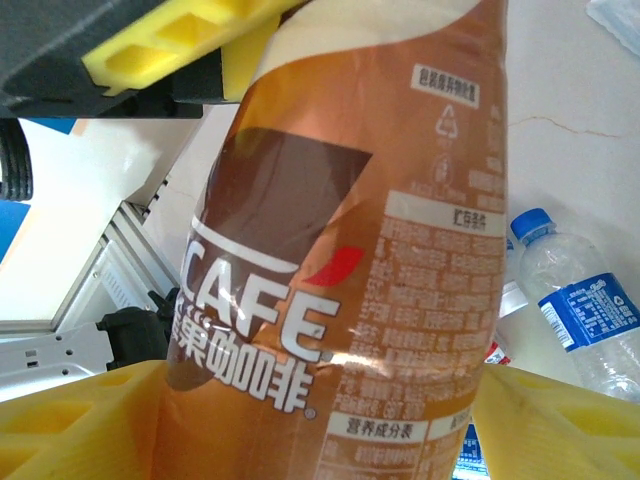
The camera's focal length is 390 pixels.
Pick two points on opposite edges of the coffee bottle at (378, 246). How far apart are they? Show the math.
Actual size ≈ 5.3 cm
Edges: (193, 219), (503, 265)
Size in pixels = sqrt((503 - 193)^2 + (265 - 219)^2) = 313 px
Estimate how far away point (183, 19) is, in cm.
6.0
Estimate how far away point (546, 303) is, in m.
0.301
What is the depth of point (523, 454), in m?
0.072
